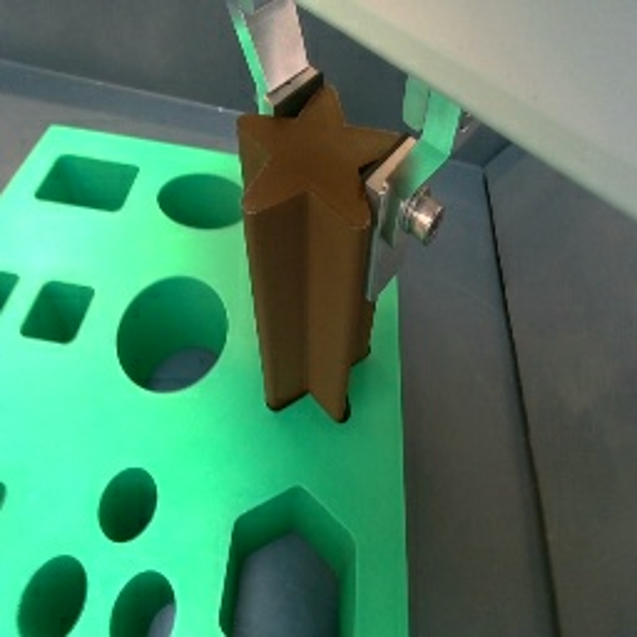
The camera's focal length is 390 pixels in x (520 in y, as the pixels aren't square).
Input: What depth does the camera see the point at <523, 381> at?
Output: Approximately 0.242 m.
Input: i need the depth for the point at <185, 185>
Output: It's about 0.247 m away.
Input: Compute the norm of the vector from the point at <23, 289> to the point at <185, 185>.
Output: The distance is about 0.099 m.
